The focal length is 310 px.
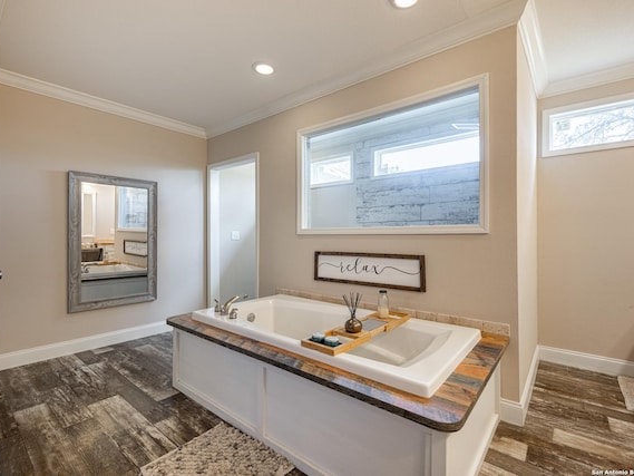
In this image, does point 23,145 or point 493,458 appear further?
point 23,145

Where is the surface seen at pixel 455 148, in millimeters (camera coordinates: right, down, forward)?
(1133, -729, 2512)

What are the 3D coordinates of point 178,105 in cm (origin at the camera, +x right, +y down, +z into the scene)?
(-144, -139, 336)

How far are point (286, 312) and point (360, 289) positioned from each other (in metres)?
0.69

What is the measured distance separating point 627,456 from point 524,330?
2.44ft

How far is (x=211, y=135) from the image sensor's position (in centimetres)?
411

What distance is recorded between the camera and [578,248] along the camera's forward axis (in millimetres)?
2615

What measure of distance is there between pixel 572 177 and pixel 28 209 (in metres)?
4.77

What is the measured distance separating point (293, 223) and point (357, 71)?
1.46 meters

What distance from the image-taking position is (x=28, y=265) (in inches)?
114

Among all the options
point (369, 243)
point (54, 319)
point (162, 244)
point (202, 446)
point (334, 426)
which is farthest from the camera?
point (162, 244)

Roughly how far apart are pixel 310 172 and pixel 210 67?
122 cm

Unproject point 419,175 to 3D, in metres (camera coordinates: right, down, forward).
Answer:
(1.00, -0.61, 3.00)

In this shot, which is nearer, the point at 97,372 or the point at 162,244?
the point at 97,372

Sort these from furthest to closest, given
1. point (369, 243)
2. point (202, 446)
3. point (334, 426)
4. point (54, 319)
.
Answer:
point (54, 319)
point (369, 243)
point (202, 446)
point (334, 426)

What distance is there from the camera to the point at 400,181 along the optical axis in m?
3.19

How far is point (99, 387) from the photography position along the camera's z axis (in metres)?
2.47

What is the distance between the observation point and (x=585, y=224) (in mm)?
2582

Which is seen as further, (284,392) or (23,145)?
(23,145)

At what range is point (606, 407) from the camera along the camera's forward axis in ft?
6.61

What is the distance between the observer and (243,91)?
303cm

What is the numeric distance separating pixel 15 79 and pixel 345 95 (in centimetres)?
282

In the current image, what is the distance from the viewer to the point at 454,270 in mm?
2101
